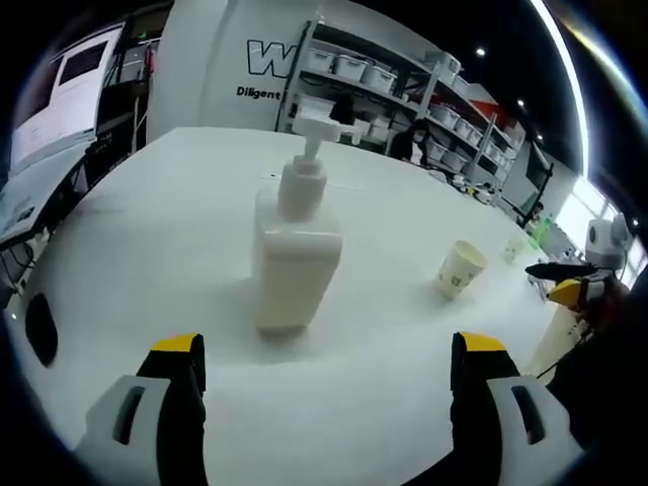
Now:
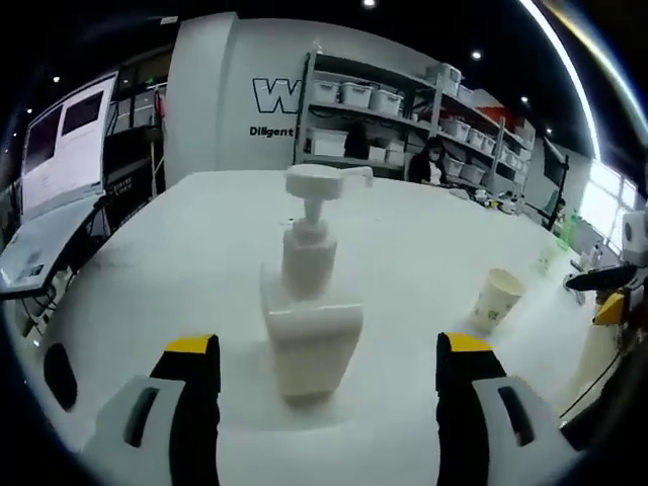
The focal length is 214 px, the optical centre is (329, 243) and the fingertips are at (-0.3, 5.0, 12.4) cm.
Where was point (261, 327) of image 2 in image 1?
[247, 262]
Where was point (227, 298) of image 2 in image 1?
[210, 240]
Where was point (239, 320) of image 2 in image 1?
[223, 261]
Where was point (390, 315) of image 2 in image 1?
[360, 267]
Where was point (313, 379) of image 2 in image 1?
[290, 308]
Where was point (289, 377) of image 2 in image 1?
[270, 302]
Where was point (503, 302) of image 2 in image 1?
[466, 271]
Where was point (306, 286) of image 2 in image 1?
[298, 210]
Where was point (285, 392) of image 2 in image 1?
[261, 324]
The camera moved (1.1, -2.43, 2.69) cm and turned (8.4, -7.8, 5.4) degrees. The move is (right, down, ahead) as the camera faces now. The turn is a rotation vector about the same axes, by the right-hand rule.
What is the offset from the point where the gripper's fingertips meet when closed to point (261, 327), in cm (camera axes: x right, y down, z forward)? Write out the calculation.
Same point in image 1: (247, 262)
Lens distortion: too large to triangulate
Depth by eye ≈ 24.0 cm
Right of the camera ≈ -8.3 cm
Down from the camera ≈ 10.4 cm
From the fingertips = (right, down, depth) − fingertips = (-8.3, 10.4, 24.0) − (-0.3, 5.0, 12.4) = (-8.0, 5.4, 11.6) cm
Between the fingers? no
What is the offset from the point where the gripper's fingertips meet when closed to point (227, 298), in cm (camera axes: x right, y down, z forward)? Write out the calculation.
Same point in image 1: (210, 240)
Lens distortion: too large to triangulate
Depth by eye ≈ 27.1 cm
Right of the camera ≈ -14.4 cm
Down from the camera ≈ 7.7 cm
From the fingertips = (right, down, depth) − fingertips = (-14.4, 7.7, 27.1) − (-0.3, 5.0, 12.4) = (-14.1, 2.7, 14.7) cm
Between the fingers? no
